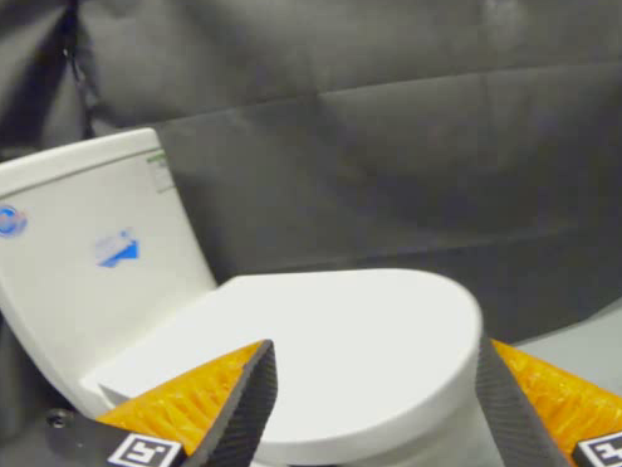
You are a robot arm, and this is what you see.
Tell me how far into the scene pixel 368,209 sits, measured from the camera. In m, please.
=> 0.772 meters
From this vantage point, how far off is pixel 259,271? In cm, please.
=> 87.8 centimeters
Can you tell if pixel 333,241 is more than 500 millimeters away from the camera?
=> Yes
